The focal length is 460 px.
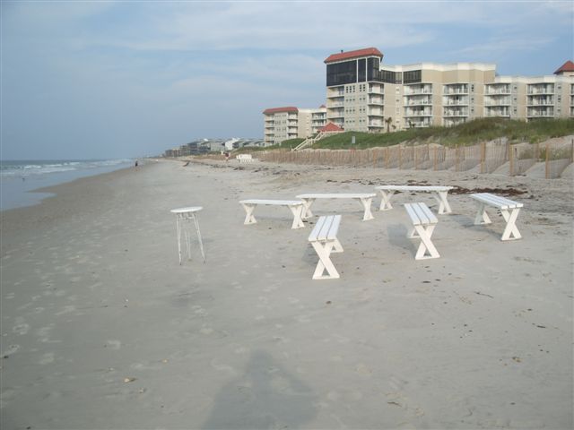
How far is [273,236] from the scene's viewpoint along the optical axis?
9055 millimetres

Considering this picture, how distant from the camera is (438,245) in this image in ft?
24.5

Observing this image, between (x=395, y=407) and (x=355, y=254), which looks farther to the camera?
(x=355, y=254)

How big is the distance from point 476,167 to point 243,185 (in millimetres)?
11094

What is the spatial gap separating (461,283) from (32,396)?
14.9ft

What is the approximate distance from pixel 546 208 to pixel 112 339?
9.92 meters

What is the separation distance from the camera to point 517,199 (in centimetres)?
1214

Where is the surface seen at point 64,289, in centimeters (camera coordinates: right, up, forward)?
(-301, -101, 614)

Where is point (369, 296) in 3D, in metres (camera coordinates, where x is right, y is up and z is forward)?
(0.94, -0.94, 5.19)

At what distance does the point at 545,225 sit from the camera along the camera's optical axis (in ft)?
27.9

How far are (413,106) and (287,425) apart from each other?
269 ft

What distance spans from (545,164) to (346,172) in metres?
10.8

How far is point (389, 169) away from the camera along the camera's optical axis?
86.7 ft

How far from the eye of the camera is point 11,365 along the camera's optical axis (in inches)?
156

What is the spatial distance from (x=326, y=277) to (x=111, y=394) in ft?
10.7

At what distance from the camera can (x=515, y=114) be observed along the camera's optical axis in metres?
78.2

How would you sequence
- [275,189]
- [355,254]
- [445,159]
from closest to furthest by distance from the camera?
[355,254], [275,189], [445,159]

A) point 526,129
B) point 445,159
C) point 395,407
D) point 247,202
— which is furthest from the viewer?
point 526,129

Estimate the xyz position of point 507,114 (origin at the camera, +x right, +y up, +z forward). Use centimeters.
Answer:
(3770, 1728, 7794)

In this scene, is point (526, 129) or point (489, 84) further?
point (489, 84)

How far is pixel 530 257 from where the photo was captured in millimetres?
6387

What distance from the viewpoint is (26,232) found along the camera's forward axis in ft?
36.7

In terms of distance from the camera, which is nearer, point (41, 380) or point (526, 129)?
point (41, 380)
